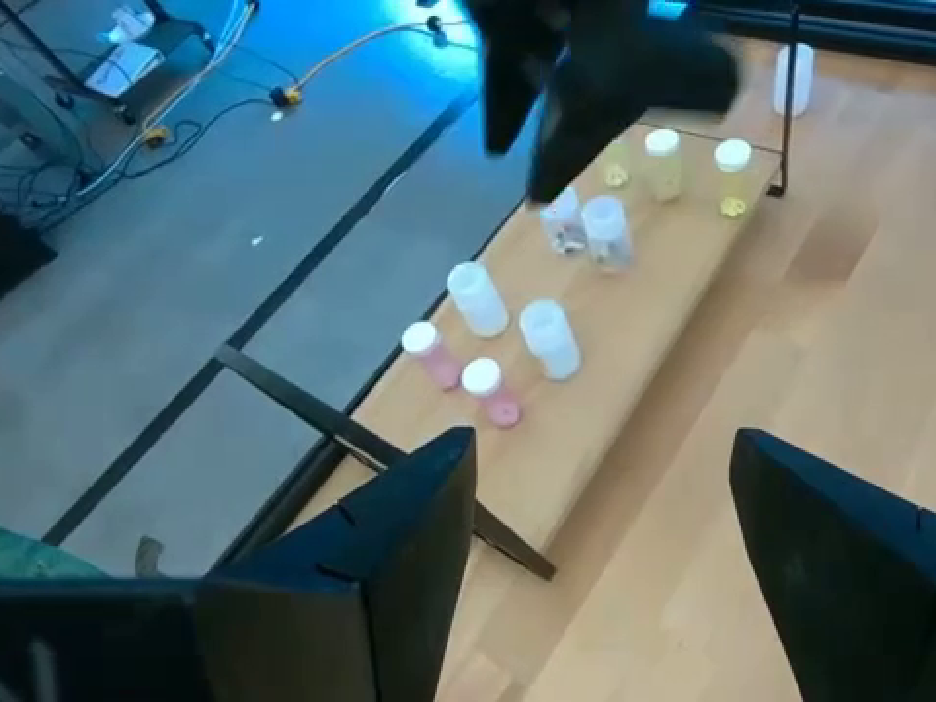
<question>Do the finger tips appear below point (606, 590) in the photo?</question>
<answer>No.</answer>
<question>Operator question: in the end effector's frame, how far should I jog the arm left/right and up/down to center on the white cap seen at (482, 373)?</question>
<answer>Left: 5.4 cm, then down: 10.1 cm.</answer>
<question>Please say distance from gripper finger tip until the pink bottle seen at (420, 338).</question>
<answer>36.7 cm.</answer>
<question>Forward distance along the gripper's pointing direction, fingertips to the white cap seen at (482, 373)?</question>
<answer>30.2 cm.</answer>
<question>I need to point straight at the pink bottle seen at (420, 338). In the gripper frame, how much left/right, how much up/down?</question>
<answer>Left: 10.3 cm, then down: 8.9 cm.</answer>
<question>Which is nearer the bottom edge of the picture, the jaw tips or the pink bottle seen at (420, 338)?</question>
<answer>The jaw tips.</answer>
